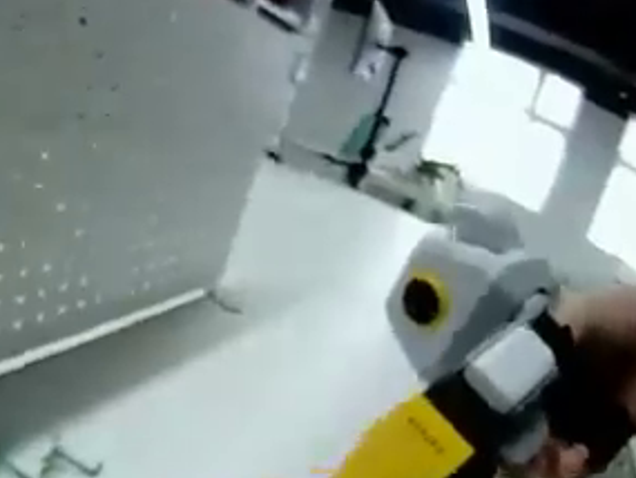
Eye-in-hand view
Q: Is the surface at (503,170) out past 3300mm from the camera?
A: Yes.
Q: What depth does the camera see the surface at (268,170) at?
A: 177.5cm.
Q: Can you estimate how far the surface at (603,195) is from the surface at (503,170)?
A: 133.4cm.
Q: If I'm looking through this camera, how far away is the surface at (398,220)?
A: 181.7cm.
